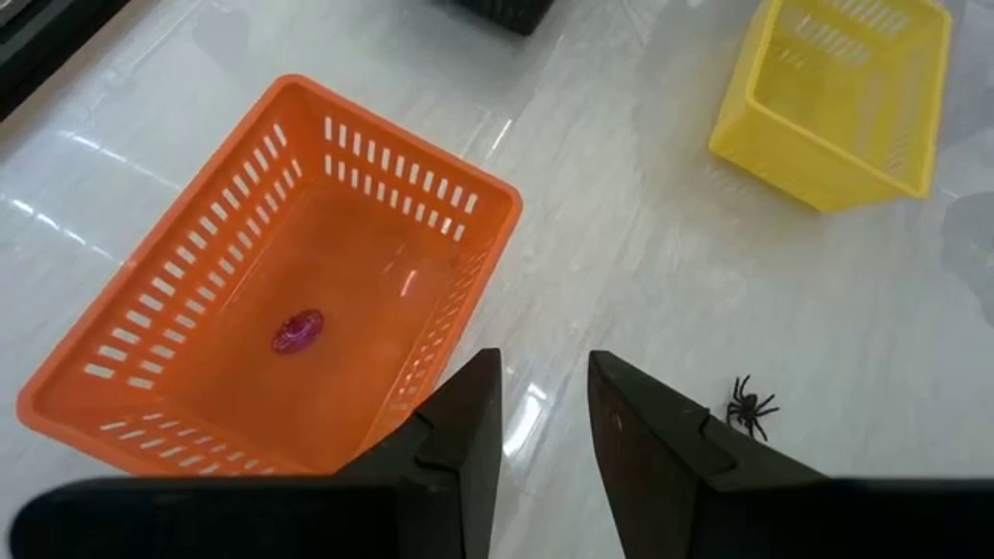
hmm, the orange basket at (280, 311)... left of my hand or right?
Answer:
Left
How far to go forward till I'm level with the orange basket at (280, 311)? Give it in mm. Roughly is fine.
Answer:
Approx. 113 mm
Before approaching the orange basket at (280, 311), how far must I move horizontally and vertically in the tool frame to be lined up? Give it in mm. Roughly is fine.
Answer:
111 mm left, then 34 mm down
